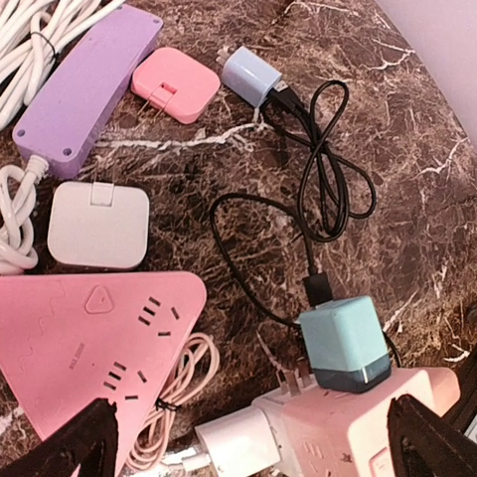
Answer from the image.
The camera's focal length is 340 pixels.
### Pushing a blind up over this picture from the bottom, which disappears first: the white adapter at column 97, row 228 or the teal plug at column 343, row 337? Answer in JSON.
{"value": "the teal plug"}

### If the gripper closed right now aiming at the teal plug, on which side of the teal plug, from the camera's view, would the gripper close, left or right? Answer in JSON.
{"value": "left"}

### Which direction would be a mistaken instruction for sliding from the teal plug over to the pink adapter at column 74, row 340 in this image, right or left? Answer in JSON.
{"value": "right"}

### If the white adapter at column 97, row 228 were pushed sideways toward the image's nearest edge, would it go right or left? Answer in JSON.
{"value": "left"}

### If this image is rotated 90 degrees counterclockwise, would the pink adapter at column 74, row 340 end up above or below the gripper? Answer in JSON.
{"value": "below"}

